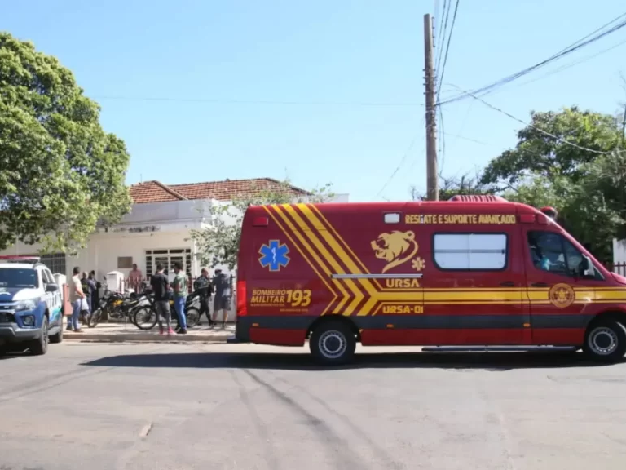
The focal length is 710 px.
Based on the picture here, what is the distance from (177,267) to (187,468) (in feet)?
36.8

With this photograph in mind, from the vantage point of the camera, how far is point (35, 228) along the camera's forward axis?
2311cm

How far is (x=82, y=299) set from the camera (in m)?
18.6

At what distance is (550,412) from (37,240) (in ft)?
66.3

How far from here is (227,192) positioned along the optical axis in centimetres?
2950

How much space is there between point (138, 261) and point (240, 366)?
52.2 feet

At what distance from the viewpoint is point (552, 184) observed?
26352mm

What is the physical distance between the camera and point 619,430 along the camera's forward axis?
6.96 m

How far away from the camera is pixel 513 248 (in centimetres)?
1151

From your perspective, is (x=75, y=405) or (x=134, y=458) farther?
(x=75, y=405)

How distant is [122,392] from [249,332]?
2.83m

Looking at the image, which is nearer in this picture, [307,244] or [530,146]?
[307,244]

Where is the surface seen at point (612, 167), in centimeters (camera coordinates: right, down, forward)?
(999, -224, 2378)

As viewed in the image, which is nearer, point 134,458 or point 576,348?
point 134,458

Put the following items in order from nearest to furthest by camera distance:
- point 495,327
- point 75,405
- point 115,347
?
point 75,405 < point 495,327 < point 115,347

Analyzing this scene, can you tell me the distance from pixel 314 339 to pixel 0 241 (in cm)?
1612

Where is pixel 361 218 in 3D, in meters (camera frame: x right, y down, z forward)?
(0.79, -0.27, 11.56)

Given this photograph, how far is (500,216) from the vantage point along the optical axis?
11.6 meters

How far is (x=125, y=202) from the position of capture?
2540 centimetres

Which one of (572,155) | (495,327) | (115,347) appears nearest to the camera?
(495,327)

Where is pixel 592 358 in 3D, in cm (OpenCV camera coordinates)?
(454, 201, 1158)

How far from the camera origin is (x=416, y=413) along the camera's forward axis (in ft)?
25.4

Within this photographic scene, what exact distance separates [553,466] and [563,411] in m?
2.20
